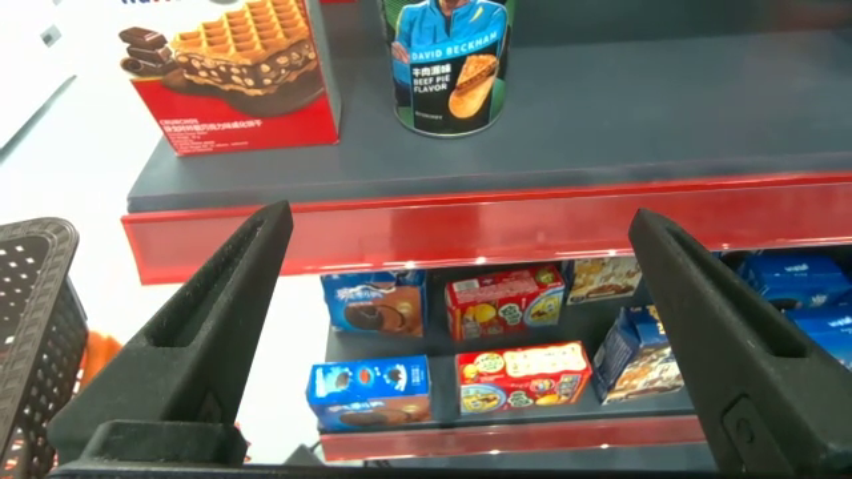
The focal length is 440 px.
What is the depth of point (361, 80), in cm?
28.5
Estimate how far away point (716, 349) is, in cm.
8.7
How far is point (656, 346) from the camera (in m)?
0.441
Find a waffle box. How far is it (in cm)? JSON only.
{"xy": [222, 61], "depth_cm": 20.4}
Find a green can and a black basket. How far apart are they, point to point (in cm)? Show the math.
Green can: pixel (447, 35), depth ~ 20.4 cm
Black basket: pixel (43, 318), depth ~ 24.6 cm
Gap across the image ~ 26.8 cm
Depth gap = 24.6 - 20.4 = 4.2 cm
Distance = sqrt(gap across the image**2 + depth gap**2) = sqrt(26.8**2 + 4.2**2) = 27.1 cm
